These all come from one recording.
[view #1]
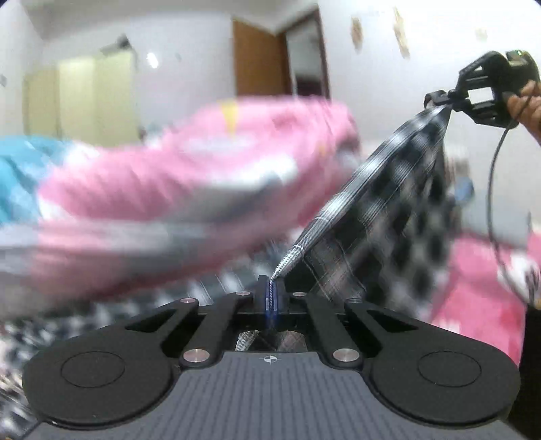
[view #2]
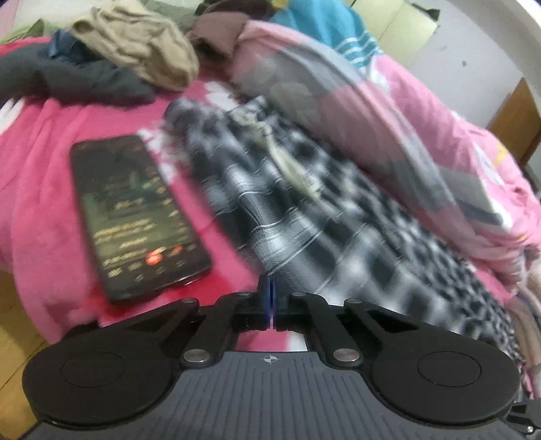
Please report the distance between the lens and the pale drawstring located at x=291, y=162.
About 0.310 m

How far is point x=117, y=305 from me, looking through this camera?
About 0.116 m

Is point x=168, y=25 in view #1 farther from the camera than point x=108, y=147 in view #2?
Yes

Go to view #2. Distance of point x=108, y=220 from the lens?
About 0.141 m

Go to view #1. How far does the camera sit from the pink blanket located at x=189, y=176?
About 0.418 m

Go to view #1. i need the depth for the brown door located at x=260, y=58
About 2.255 m

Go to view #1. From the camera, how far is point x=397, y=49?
About 1.247 m

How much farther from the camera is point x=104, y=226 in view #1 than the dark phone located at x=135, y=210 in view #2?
0.192 m

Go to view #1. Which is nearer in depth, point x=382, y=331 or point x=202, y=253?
Point x=382, y=331

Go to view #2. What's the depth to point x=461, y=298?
About 0.337 m

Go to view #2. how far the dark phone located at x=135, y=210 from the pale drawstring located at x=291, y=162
About 0.204 m

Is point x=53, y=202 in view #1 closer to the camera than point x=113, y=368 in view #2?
No

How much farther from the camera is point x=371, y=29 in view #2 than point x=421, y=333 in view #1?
1.487 m

